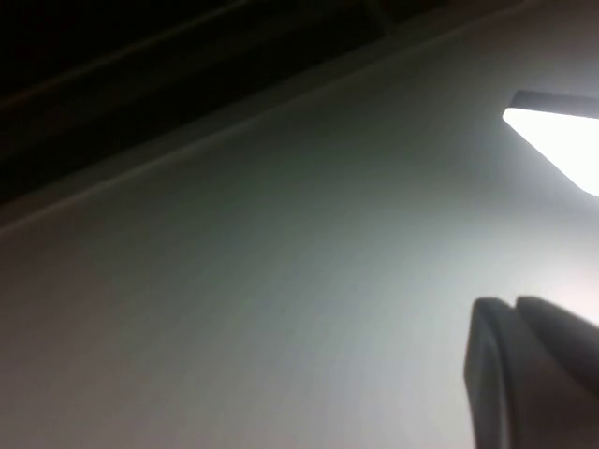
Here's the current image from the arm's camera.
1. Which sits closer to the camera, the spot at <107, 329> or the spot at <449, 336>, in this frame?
the spot at <449, 336>
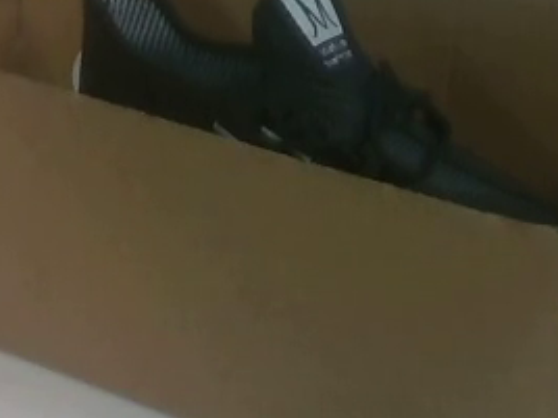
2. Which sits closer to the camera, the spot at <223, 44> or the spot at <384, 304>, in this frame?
the spot at <384, 304>
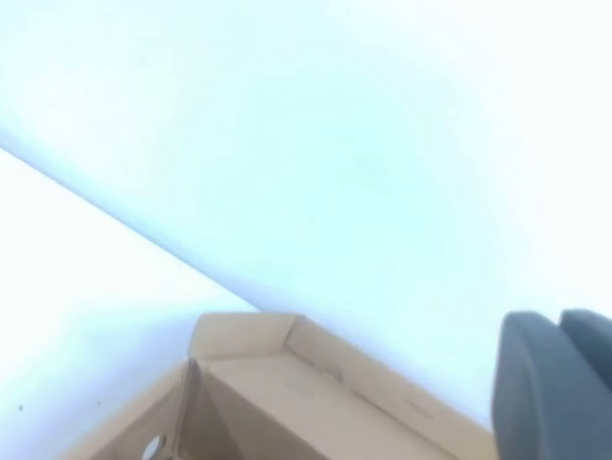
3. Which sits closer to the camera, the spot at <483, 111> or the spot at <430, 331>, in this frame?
the spot at <483, 111>
